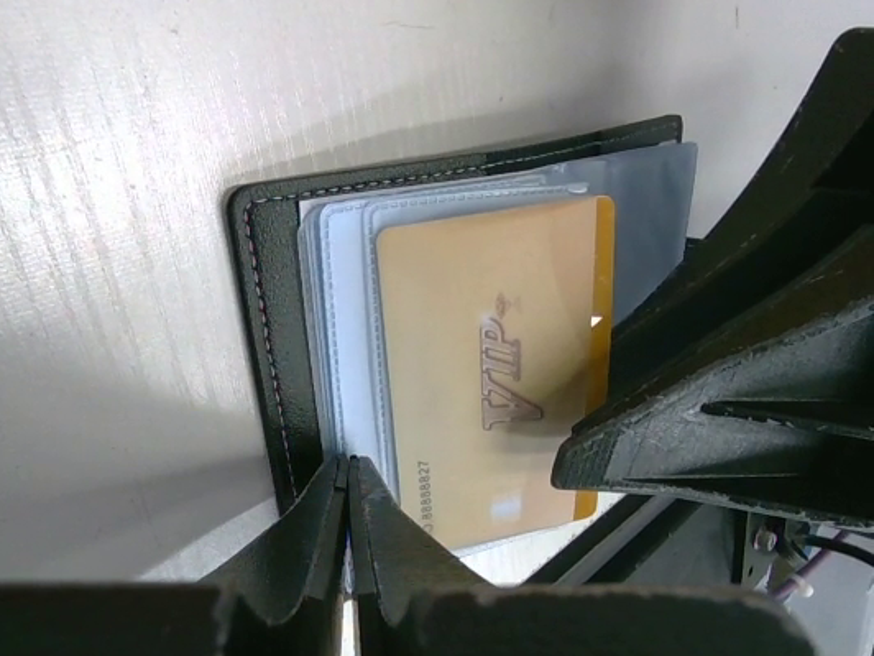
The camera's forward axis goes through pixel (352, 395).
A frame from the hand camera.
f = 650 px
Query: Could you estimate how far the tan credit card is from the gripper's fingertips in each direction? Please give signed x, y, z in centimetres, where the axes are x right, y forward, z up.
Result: (3.3, -1.0, 3.8)
